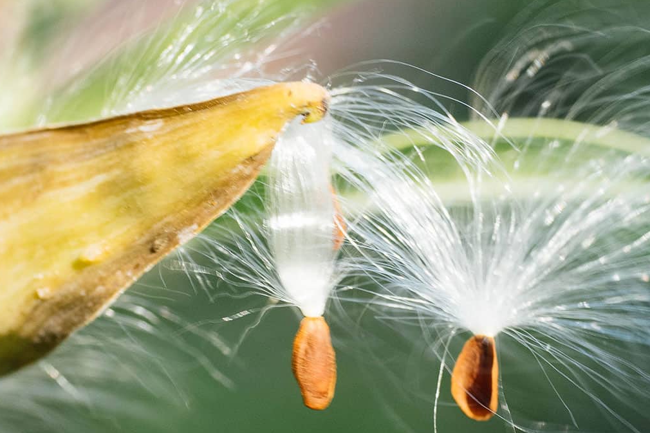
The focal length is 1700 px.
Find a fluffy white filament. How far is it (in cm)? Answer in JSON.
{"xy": [304, 216], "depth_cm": 10.6}
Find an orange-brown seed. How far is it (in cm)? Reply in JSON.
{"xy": [315, 363], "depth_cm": 10.0}
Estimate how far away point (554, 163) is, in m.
0.11
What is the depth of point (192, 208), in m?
0.10
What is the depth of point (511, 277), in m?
0.12
